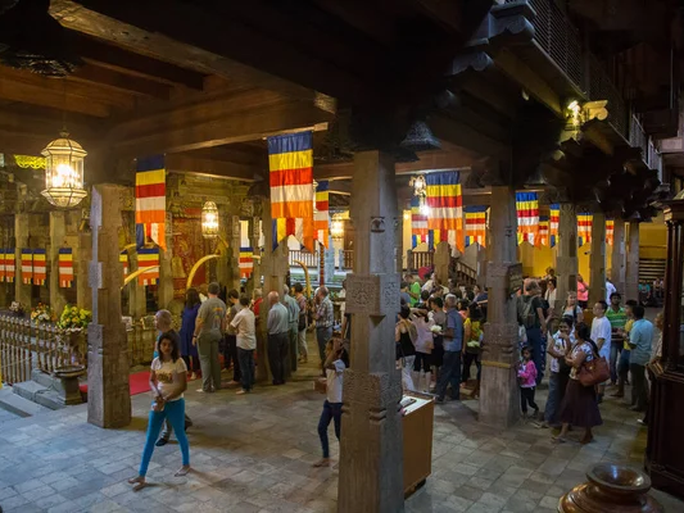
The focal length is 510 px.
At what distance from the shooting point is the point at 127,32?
352cm

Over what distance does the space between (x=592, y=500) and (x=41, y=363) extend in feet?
36.4

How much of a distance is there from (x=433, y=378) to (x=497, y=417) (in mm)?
2718

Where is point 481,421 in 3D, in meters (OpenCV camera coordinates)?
(2.41, 2.84, 8.77)

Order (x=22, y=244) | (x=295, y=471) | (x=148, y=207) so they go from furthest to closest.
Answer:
(x=22, y=244)
(x=148, y=207)
(x=295, y=471)

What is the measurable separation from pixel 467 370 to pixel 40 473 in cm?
780

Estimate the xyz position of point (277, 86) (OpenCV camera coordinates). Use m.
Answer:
(-0.58, -1.54, 4.68)

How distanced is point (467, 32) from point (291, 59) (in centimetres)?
164

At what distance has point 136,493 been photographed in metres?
6.43

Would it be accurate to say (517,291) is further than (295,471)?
Yes

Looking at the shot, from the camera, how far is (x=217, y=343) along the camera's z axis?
416 inches

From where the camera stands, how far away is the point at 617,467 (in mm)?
3043

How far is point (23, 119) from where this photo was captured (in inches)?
310

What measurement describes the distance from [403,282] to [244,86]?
30.2 ft

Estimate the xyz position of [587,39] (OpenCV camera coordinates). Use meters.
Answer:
(3.90, -3.46, 8.04)

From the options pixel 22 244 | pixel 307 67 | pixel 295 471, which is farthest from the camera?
pixel 22 244

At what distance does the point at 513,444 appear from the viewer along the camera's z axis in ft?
26.0

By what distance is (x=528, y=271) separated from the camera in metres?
30.0

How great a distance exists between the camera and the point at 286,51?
4456 mm

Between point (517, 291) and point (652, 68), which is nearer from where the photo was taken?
point (517, 291)

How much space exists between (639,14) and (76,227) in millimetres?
13968

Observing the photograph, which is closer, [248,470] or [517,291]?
[248,470]

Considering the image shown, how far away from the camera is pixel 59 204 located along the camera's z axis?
22.4 ft
